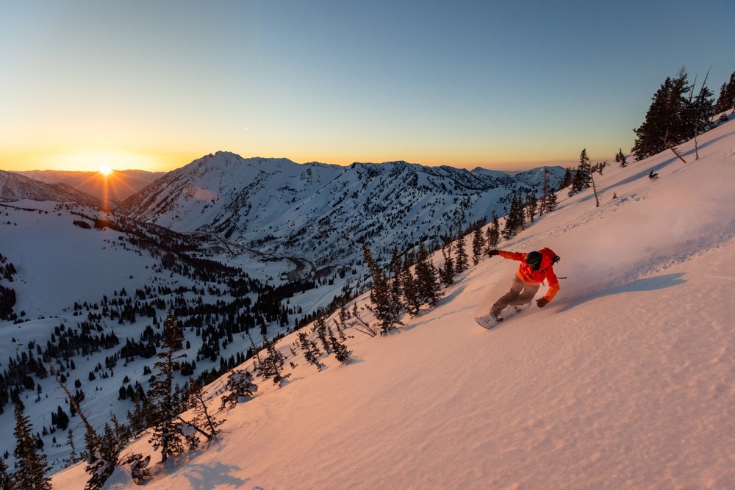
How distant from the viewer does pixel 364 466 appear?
6.46 metres

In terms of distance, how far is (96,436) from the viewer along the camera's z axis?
55.0 feet

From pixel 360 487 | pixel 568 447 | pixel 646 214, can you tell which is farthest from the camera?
pixel 646 214

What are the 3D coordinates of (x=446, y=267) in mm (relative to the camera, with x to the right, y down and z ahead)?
(13798, 3850, 54188)

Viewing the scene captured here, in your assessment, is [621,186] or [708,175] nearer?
[708,175]

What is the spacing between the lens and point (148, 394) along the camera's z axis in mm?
16578

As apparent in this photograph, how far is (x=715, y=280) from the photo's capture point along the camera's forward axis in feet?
28.9

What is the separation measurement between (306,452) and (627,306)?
1010 cm

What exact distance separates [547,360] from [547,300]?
3.67m

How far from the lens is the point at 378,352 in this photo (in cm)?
2120

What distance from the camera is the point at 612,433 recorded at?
4.77m

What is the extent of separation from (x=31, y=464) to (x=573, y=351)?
33.0 meters

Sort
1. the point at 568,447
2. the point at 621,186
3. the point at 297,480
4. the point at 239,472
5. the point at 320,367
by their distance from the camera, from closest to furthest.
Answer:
1. the point at 568,447
2. the point at 297,480
3. the point at 239,472
4. the point at 320,367
5. the point at 621,186

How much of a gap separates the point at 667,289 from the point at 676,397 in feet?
19.5

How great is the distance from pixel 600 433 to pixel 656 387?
1.60 m

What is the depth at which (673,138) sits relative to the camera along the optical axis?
64562mm

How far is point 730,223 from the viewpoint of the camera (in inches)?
473

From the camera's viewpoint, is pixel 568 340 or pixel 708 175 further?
pixel 708 175

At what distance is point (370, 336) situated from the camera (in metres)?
33.2

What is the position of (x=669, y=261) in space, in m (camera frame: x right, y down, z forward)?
(11.17, 0.62, 11.46)

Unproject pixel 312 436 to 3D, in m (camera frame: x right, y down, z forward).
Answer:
(-1.70, 5.96, 9.63)

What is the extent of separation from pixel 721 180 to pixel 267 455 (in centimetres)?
2359

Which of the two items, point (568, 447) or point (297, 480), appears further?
point (297, 480)
